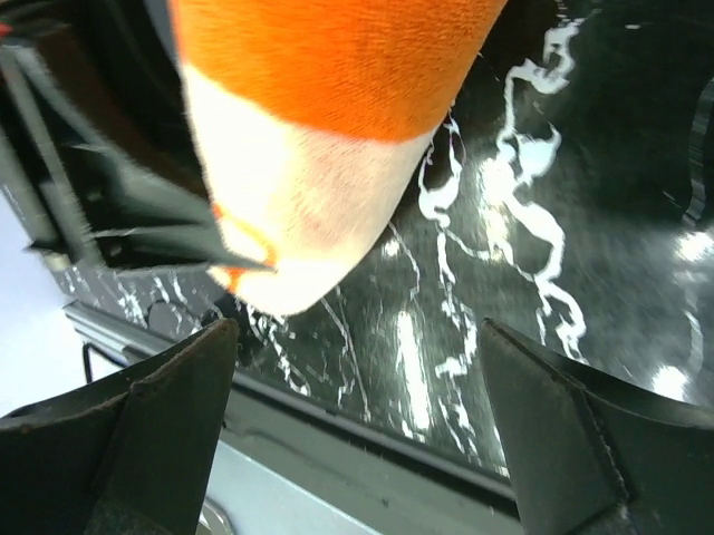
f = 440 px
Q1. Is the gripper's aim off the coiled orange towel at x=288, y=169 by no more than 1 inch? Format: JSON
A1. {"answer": false}

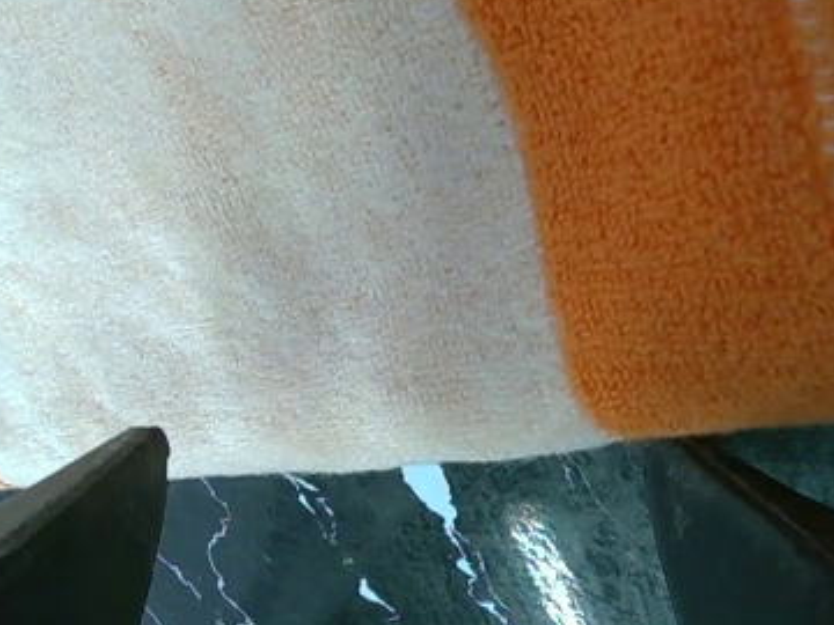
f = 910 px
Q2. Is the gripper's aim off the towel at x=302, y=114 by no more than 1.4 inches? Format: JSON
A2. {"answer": false}

